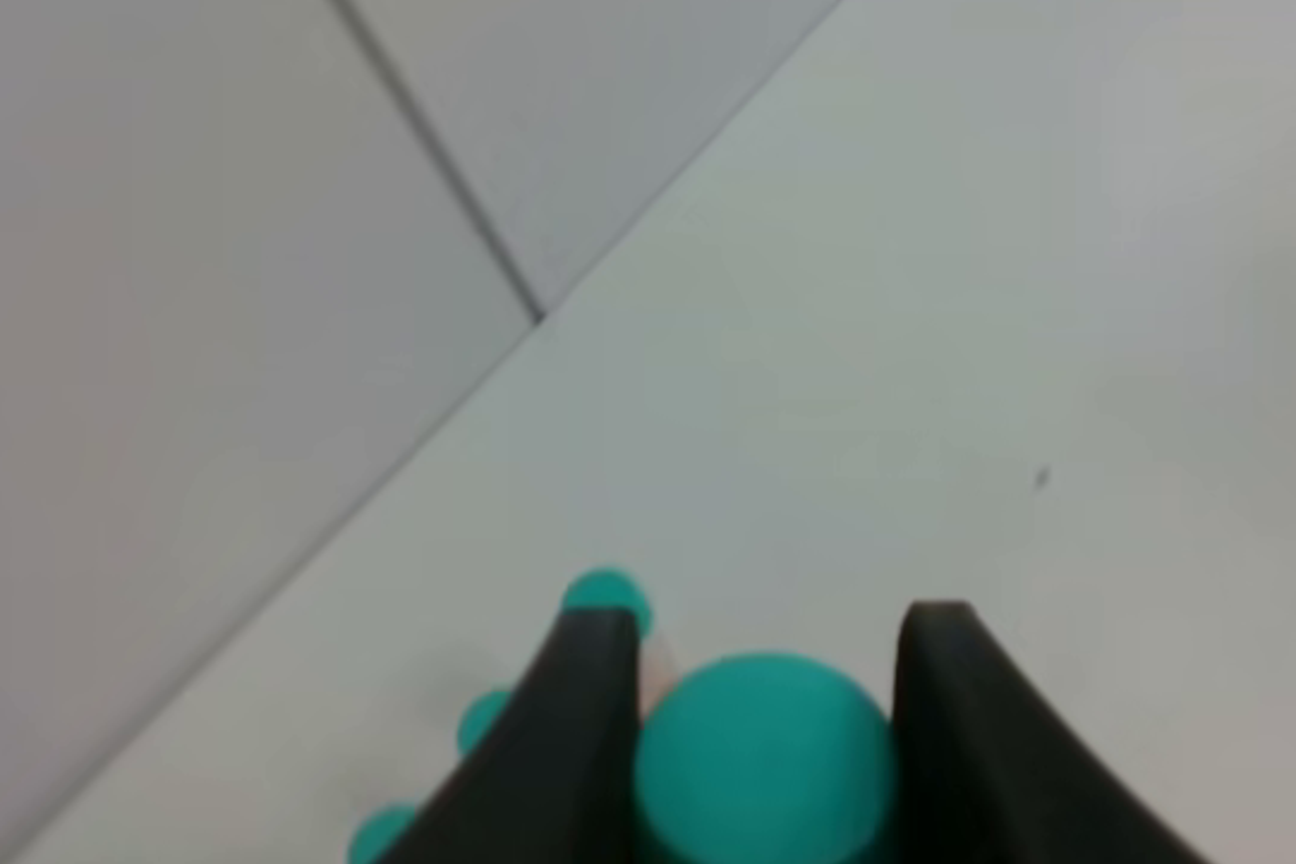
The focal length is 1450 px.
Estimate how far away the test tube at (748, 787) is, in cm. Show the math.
True size: about 1.9 cm
Edge pixels: (633, 787), (897, 787)
Size in the image = 897 - 633 = 264 px
Depth = focal length * true size / size in the image = 1450 * 1.9 / 264 = 10.4 cm
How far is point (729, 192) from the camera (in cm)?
62.2
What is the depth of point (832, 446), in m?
0.502
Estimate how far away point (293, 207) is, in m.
0.491
